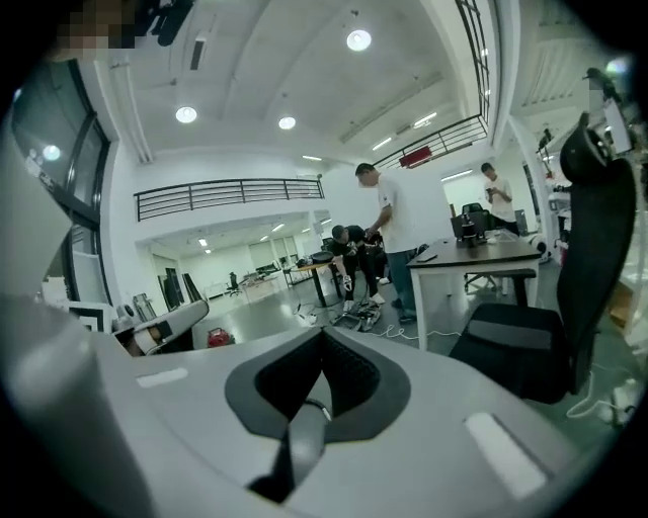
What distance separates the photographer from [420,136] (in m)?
5.283

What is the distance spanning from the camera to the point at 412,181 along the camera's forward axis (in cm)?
333.7

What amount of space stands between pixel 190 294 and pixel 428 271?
8978 mm

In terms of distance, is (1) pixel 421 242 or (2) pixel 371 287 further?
(1) pixel 421 242

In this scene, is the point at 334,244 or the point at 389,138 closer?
the point at 334,244

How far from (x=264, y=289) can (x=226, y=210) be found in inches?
101.67

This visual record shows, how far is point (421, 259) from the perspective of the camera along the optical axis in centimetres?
98.4

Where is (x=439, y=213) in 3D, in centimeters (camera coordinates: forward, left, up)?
(306.5, -272.9, 95.3)

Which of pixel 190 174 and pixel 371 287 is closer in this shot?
pixel 371 287

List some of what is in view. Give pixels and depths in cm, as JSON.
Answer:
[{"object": "red vacuum", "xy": [221, 337], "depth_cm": 126.4}]

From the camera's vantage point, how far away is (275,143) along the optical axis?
466.0cm

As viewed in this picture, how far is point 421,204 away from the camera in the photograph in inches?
130.89

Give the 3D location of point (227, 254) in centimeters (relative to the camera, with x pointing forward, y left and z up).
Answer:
(696.3, 488.0, -1.1)

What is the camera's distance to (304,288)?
13.249ft

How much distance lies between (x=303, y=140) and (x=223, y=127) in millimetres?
2998

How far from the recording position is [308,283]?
450.7cm

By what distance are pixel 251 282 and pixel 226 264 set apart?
3.844 metres

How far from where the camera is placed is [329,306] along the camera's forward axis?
244.7 centimetres
